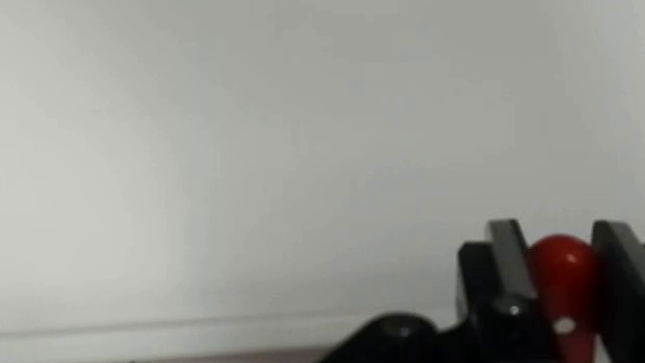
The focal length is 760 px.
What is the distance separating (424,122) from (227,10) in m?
0.089

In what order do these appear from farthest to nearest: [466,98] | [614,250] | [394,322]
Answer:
[466,98], [614,250], [394,322]

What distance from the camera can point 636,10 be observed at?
288 mm

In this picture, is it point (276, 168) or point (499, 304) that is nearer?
point (499, 304)

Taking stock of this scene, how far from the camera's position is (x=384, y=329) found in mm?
117

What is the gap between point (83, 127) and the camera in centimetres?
31.2

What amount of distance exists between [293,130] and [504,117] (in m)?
0.083

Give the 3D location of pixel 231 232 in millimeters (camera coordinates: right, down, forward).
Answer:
(-35, 20, 305)

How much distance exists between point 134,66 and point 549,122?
0.164m

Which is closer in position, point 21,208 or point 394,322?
point 394,322

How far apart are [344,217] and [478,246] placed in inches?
5.65

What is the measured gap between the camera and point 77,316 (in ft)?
1.022

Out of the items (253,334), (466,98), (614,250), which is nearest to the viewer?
(614,250)

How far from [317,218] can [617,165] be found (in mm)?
120

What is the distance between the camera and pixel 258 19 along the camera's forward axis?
0.997 ft

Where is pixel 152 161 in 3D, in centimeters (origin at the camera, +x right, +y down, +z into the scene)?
(-6.6, -0.8, 30.9)

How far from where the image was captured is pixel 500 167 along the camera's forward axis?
0.293 meters

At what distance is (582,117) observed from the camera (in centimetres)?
29.0

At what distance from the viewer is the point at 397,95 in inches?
11.73

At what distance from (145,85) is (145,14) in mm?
28

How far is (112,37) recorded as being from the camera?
0.310 metres

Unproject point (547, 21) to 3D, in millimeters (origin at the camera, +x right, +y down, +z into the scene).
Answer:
(88, -63, 291)

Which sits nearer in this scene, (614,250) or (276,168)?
(614,250)
